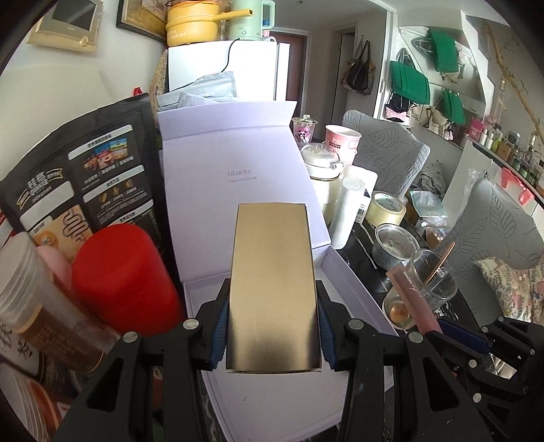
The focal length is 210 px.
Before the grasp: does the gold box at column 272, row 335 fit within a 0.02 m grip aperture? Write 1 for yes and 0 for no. 0
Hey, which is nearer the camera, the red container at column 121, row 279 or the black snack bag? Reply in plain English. Closer: the red container
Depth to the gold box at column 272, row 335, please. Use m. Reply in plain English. I'd say 0.088 m.
